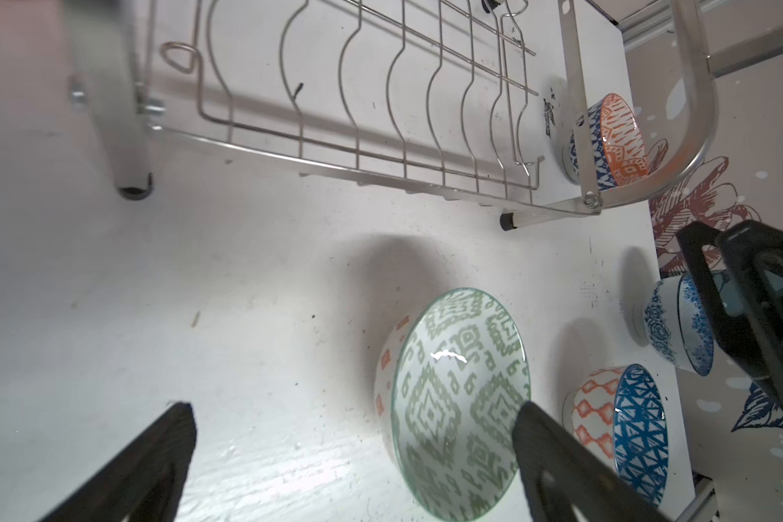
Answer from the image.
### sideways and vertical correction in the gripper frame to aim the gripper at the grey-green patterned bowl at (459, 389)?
The in-plane displacement from the gripper axis to the grey-green patterned bowl at (459, 389) amounts to 0.08 m to the right and 0.12 m down.

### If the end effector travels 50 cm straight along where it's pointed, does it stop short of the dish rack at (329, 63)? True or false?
false

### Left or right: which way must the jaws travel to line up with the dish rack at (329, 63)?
The answer is left.

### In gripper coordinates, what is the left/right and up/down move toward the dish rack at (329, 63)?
The alignment correction needed for the dish rack at (329, 63) in the gripper frame is 0.01 m to the left and 0.08 m up.

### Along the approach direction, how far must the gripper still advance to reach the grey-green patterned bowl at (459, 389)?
About 0.11 m along the axis.

